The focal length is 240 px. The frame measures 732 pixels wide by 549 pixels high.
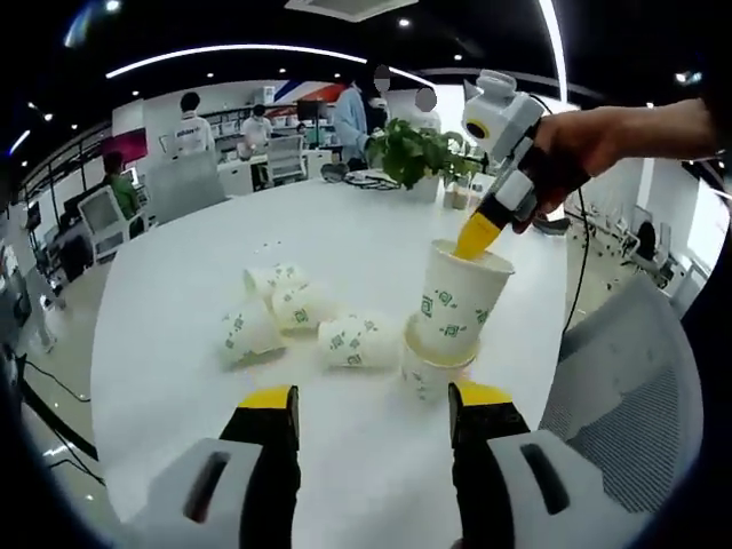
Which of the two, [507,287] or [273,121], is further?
[273,121]

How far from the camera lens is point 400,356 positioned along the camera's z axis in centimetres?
28.3

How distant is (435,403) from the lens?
0.761 feet

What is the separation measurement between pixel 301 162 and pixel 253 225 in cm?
261.6

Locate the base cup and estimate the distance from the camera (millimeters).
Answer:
(430, 370), 191 millimeters

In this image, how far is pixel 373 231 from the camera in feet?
1.994

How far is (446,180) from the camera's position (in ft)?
2.761

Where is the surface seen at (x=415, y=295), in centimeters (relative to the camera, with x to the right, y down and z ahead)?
(7.3, 3.5, 39.4)

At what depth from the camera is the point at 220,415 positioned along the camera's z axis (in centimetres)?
19.6

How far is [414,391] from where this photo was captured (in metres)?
0.231

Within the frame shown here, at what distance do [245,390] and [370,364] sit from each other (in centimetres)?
15.2

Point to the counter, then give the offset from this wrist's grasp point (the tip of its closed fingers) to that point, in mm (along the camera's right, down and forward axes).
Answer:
(172, 343), offset (-304, 57, 142)

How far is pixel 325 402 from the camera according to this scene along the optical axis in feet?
0.763

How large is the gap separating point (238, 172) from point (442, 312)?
2857mm

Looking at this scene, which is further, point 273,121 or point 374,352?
point 273,121

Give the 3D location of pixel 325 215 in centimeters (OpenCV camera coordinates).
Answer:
(-13.8, -17.6, 70.3)

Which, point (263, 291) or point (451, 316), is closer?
point (451, 316)

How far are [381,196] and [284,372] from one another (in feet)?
2.571

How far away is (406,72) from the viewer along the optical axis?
405.3 centimetres
